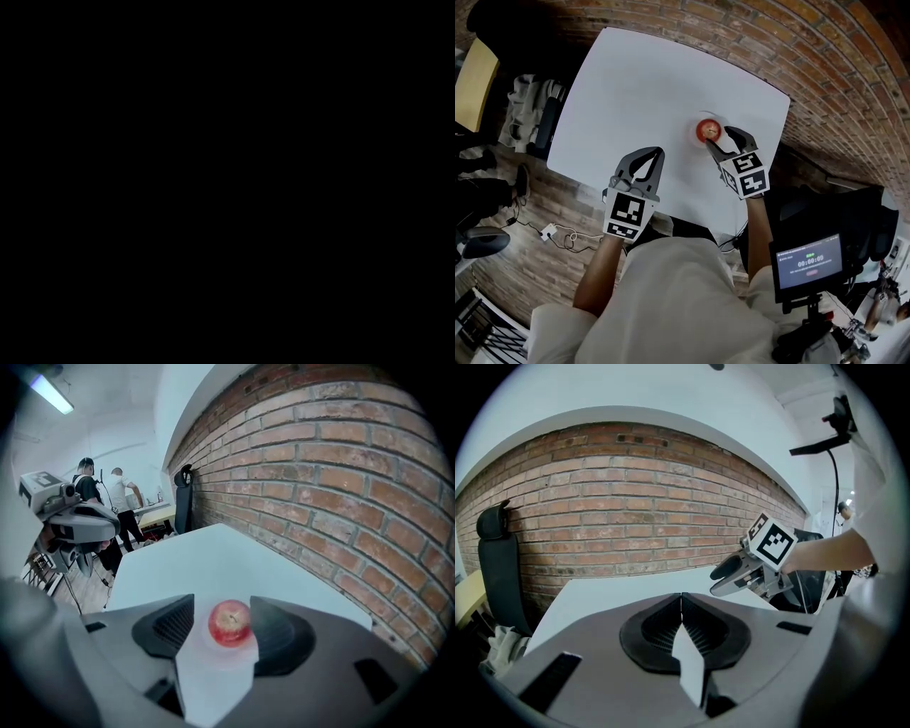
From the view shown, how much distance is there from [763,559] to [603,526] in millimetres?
529

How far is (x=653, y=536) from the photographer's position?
0.485 meters

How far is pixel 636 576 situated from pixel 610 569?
13.1 cm

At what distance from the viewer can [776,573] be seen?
0.145 metres

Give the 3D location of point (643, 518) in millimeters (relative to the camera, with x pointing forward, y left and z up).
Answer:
(448, 163, 112)

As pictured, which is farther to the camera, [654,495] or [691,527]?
[691,527]

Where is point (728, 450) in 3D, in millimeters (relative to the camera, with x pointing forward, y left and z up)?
(493, -283, 560)

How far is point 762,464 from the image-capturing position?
1.632 ft

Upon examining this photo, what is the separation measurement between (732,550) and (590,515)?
0.826 m

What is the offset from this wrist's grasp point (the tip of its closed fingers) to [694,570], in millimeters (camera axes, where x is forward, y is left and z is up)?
(483, -70, -99)

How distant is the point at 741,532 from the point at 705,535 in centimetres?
32.1

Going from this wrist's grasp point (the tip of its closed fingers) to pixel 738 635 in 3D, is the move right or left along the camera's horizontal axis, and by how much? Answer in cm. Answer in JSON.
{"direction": "right", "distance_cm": 2.4}

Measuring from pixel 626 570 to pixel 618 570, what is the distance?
3.7 centimetres

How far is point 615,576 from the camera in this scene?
462 millimetres

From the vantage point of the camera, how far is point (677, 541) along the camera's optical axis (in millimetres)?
534

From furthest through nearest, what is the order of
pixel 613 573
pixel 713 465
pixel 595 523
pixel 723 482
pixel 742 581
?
pixel 723 482
pixel 713 465
pixel 613 573
pixel 595 523
pixel 742 581

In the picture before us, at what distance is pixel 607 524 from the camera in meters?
0.398

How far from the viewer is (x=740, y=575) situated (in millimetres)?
170

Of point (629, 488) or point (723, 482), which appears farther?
point (723, 482)

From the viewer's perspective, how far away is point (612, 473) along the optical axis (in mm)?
348

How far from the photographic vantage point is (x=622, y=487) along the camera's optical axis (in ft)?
1.245

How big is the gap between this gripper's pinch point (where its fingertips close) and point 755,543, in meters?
0.127

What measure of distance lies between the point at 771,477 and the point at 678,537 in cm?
92.2

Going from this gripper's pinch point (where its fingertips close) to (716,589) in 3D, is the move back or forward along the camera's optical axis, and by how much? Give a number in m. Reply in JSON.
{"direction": "forward", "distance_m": 0.086}

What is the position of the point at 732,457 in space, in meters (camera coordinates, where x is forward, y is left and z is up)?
(0.516, -0.317, 0.535)

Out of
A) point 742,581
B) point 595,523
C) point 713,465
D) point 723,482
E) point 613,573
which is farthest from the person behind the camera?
point 723,482
